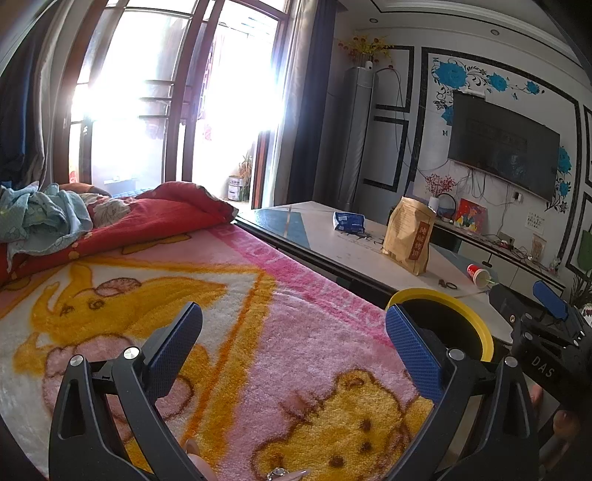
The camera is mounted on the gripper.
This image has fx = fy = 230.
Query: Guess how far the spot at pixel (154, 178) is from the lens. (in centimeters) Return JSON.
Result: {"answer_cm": 135.6}
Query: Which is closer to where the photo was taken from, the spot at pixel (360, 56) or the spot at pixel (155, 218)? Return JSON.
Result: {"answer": "spot at pixel (155, 218)"}
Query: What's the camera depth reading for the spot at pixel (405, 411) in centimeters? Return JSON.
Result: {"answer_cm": 16.2}
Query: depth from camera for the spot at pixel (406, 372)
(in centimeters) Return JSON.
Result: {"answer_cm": 21.2}
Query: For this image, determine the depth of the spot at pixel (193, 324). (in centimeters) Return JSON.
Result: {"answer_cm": 9.5}
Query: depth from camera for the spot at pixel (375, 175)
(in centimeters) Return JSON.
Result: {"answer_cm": 232.7}
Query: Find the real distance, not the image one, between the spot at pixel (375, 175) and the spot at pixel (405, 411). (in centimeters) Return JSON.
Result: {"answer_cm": 247.9}
